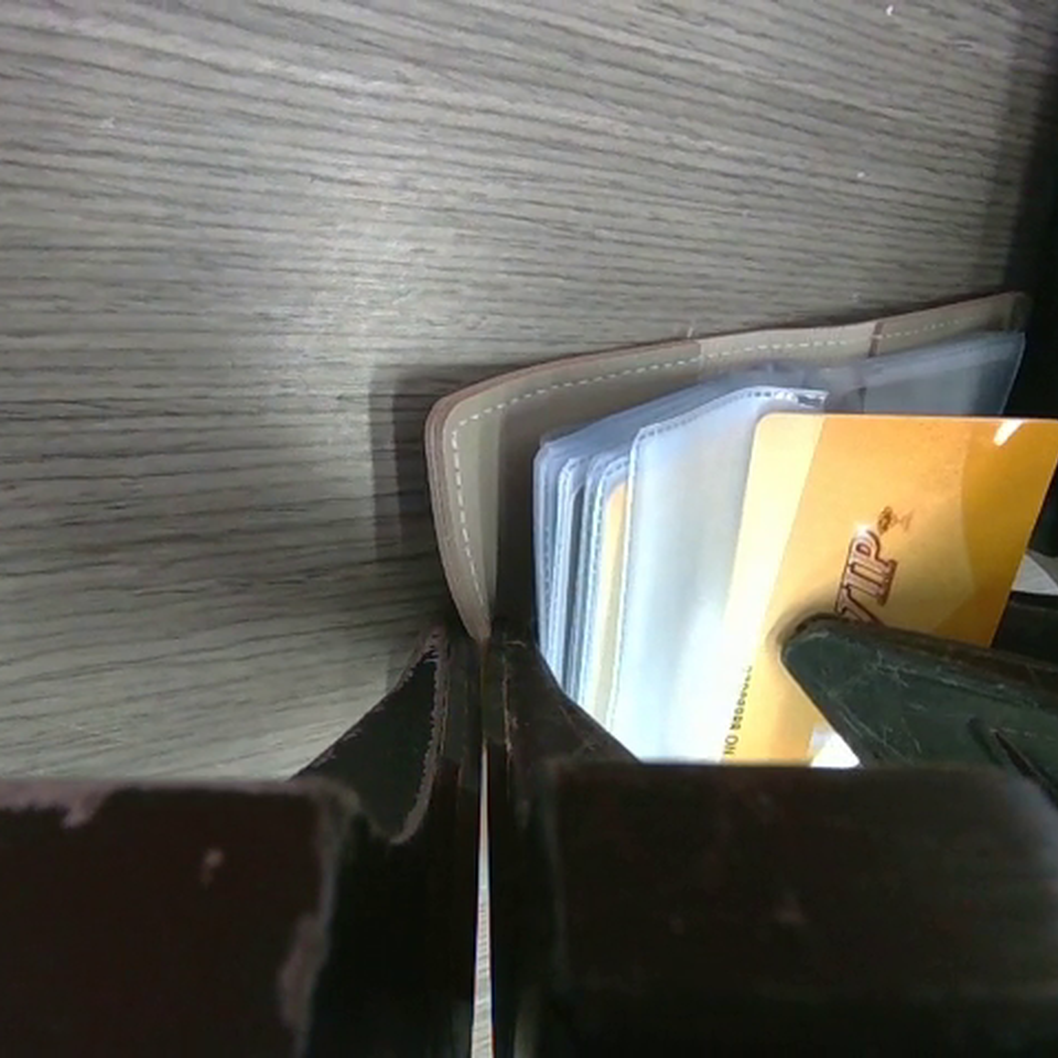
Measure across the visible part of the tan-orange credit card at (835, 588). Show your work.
True size ≈ 5.1 cm
Endpoints: (733, 586), (1009, 594)
Size in pixels = sqrt((1009 - 733)^2 + (594 - 586)^2) = 276 px
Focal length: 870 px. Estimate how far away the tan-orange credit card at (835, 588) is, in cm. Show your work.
Depth = focal length * true size / size in pixels = 870 * 5.1 / 276 = 16.1 cm
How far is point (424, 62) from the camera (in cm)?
10.8
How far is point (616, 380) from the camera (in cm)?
14.4
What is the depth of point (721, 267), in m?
0.147
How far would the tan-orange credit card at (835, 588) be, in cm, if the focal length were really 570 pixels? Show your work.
Depth = focal length * true size / size in pixels = 570 * 5.1 / 276 = 10.5 cm
